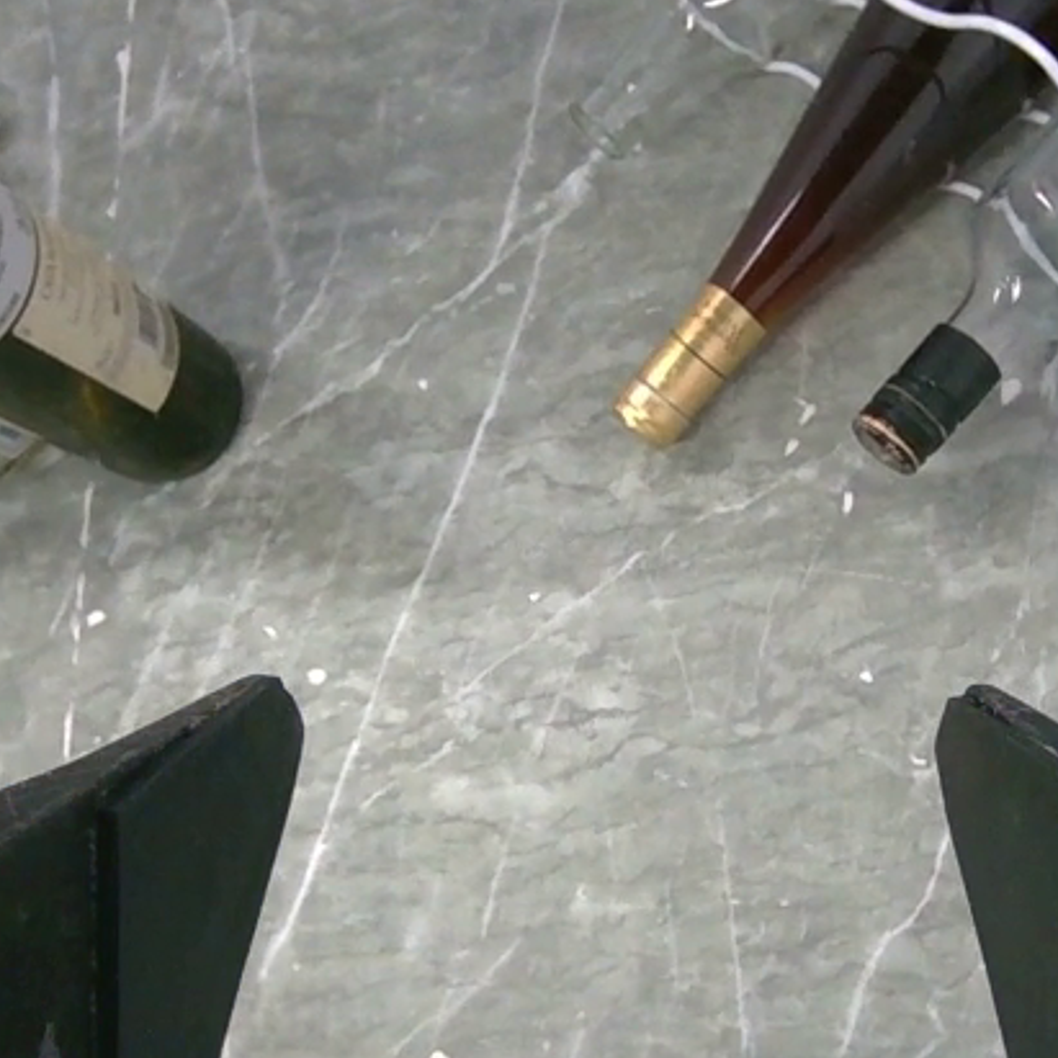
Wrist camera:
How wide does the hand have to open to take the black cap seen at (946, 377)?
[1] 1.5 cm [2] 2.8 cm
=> 2
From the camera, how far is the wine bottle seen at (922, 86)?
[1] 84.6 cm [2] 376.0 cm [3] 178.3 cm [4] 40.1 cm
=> 4
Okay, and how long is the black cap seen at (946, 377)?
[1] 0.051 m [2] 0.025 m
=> 1
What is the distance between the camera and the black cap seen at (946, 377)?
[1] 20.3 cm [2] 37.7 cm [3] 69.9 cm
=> 2
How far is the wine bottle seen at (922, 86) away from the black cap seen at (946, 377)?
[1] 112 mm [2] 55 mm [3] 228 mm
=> 1
